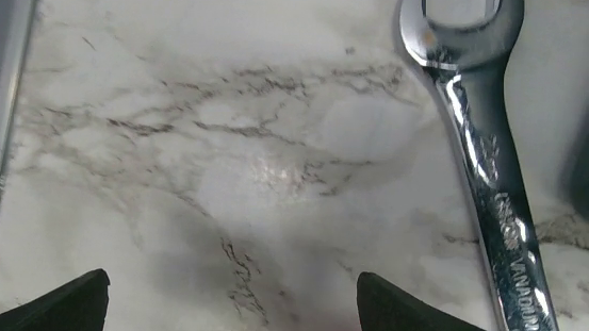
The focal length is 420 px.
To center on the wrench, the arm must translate right.
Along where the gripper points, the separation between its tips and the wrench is 61 mm.
